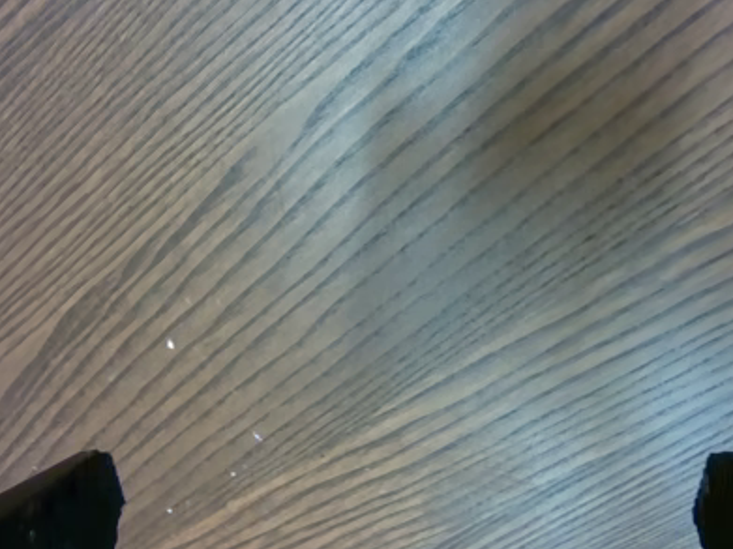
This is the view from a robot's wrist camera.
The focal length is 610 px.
point <300, 392> distance to camera	0.274 m
foreground pick, point <692, 70> vs point <158, 411>	point <692, 70>
foreground pick, point <463, 207> vs point <175, 450>	point <463, 207>
